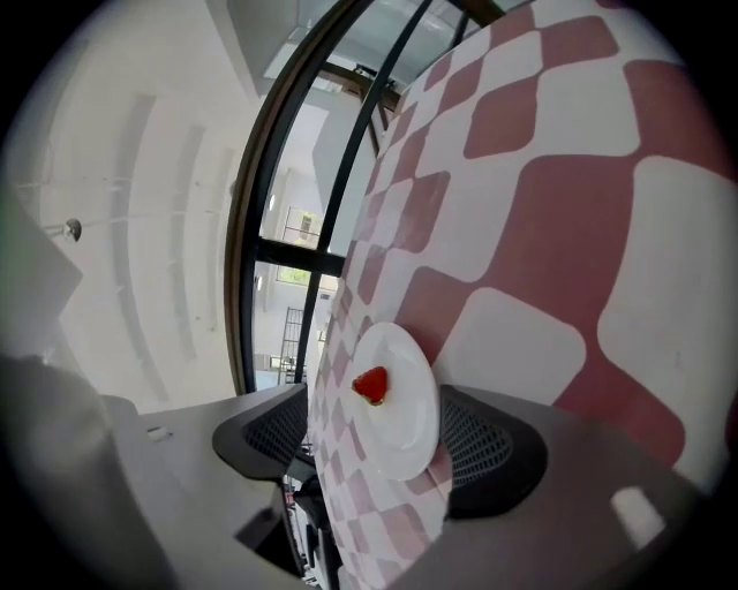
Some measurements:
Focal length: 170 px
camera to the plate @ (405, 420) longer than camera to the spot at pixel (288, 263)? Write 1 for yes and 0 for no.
0
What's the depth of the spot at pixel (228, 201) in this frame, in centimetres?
About 29.6 cm
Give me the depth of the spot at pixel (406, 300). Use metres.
About 0.162 m
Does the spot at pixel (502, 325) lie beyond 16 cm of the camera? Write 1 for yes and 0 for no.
0
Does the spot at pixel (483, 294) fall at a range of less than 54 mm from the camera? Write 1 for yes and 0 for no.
0
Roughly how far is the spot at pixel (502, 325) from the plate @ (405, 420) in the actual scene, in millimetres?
About 108 mm
